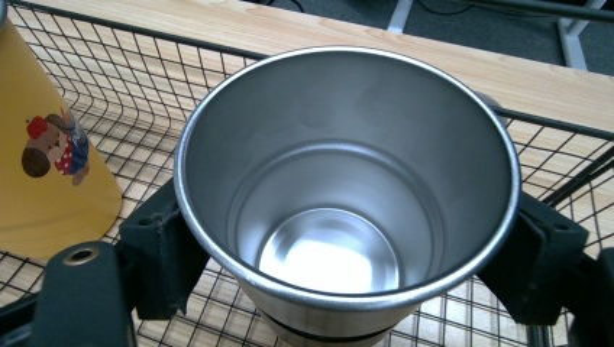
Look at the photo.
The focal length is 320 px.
The distance from the camera to the steel cup at [348, 145] is 10.7 centimetres.
Between the surface at [495, 25] and the surface at [77, 174], the one that comes first in depth is the surface at [77, 174].
Of the two, the yellow cup at [44, 158] and the surface at [524, 273], the farther is the yellow cup at [44, 158].
The depth at the surface at [104, 182] is 16.6 centimetres.
Of the surface at [354, 26] and the surface at [569, 275], the lower depth value goes to the surface at [569, 275].
The range from the camera to the surface at [377, 174] is 10.9 centimetres.
